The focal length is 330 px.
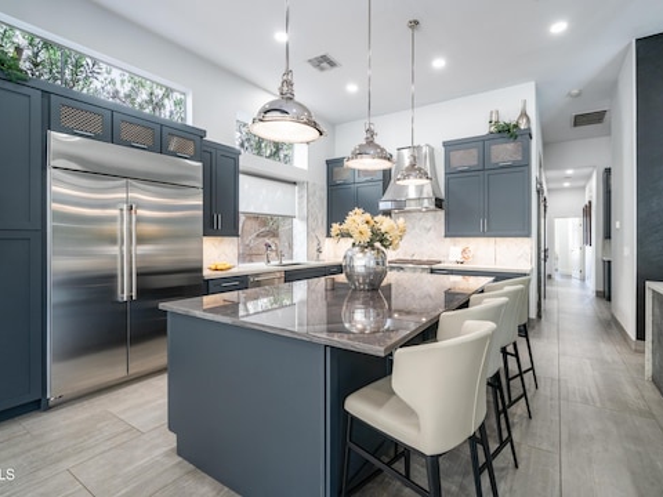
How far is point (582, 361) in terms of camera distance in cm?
315

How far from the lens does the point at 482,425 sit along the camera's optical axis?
1324 millimetres

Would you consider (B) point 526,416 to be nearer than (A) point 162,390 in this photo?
Yes

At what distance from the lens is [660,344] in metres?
2.37

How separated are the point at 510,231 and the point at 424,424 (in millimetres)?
4042

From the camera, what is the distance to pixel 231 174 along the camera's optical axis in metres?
4.41

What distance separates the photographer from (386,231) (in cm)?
227

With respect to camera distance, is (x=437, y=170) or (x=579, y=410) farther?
(x=437, y=170)

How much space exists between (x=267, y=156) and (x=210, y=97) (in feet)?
3.85

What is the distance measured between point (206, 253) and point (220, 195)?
78 cm

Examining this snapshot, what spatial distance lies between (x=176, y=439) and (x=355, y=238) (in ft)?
5.57

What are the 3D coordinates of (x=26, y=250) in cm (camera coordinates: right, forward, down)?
(-215, 268, 1)

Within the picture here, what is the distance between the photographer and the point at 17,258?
2.64 meters

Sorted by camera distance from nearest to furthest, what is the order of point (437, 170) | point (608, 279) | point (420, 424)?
1. point (420, 424)
2. point (437, 170)
3. point (608, 279)

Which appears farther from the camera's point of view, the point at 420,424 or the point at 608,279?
the point at 608,279

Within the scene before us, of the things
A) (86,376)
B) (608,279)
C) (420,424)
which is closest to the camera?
(420,424)

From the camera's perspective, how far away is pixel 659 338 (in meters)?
2.40

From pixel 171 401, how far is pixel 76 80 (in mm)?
3383

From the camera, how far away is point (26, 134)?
8.83 feet

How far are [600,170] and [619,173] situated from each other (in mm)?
3324

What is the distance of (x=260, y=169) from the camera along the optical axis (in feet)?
17.2

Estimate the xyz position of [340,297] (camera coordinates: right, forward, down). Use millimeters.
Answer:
(75, 2148, 319)

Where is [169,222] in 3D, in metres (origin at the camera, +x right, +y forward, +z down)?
(-1.52, 3.39, -0.25)
